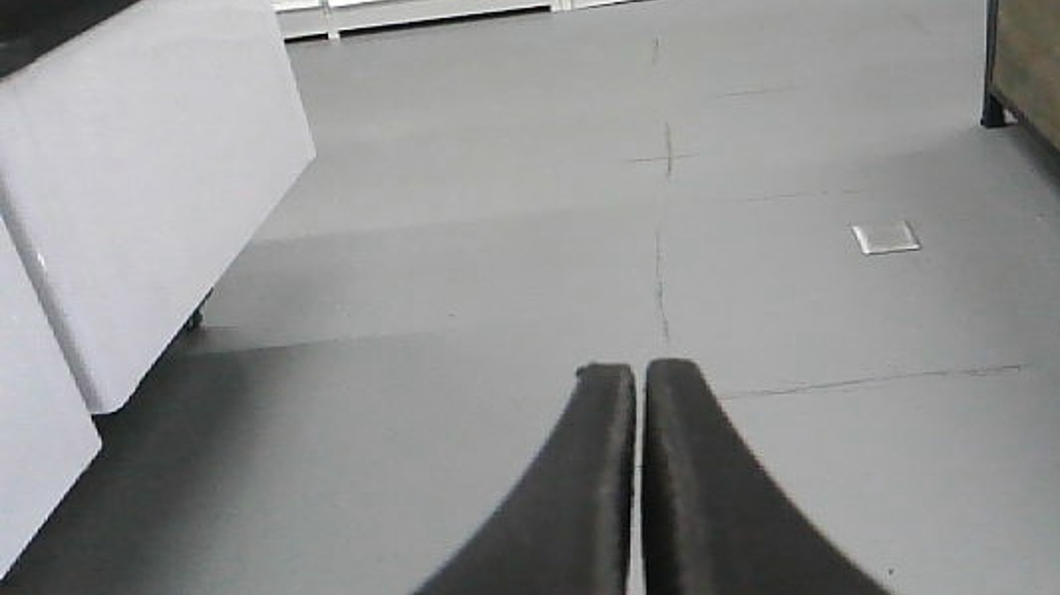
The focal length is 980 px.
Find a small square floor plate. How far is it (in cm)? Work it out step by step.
Location: (878, 239)
Edge pixels: (859, 240), (916, 235)
Size in the image = √((916 − 859)² + (240 − 235)²) = 57 px
True size ≈ 11.7 cm
Distance from the camera = focal length × true size ÷ size in the image = 980 × 11.7 ÷ 57 = 201.2 cm
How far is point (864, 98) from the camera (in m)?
2.714
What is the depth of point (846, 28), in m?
3.281
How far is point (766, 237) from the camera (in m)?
2.085
